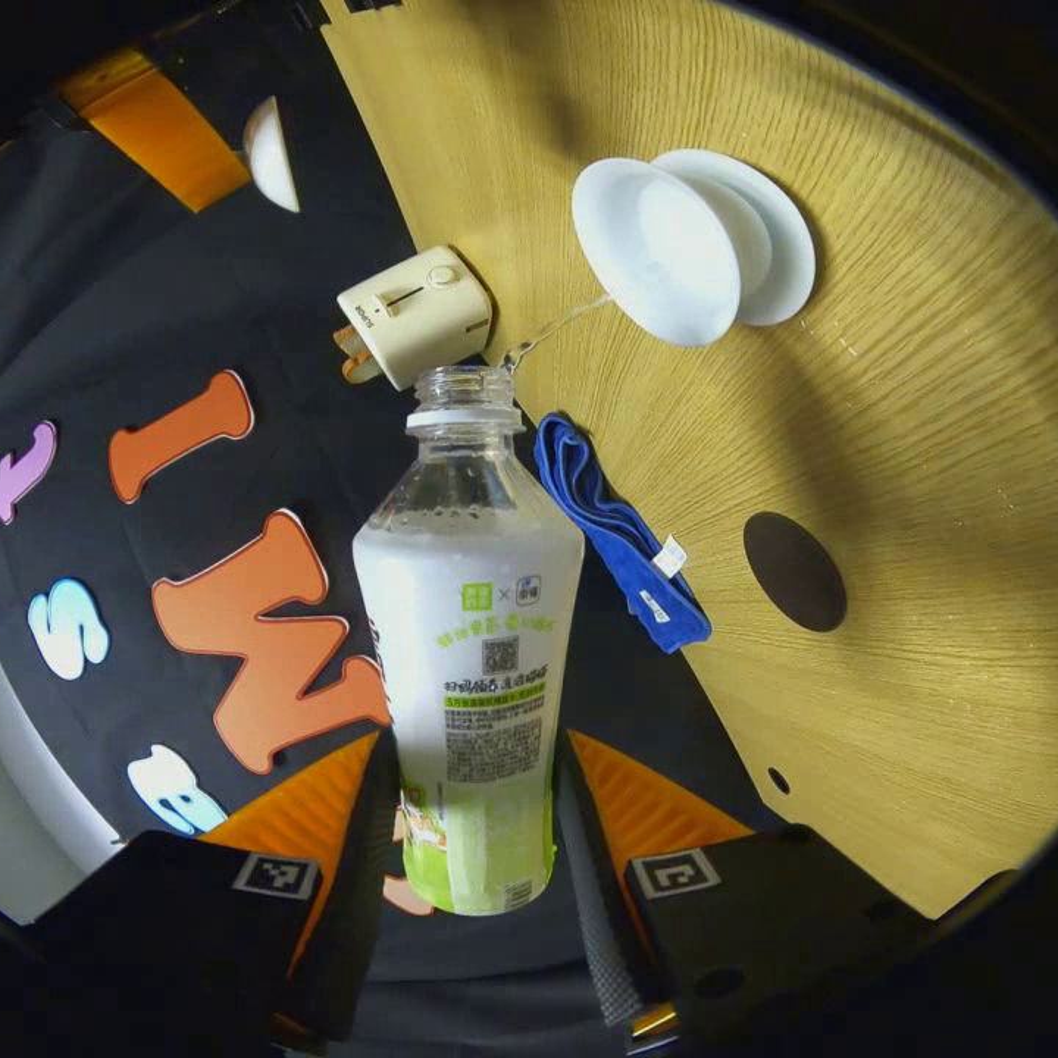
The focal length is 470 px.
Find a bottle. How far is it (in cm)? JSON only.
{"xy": [466, 545], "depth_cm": 9.0}
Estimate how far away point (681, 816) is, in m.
0.08
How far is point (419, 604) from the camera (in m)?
0.09
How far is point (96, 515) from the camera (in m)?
0.59
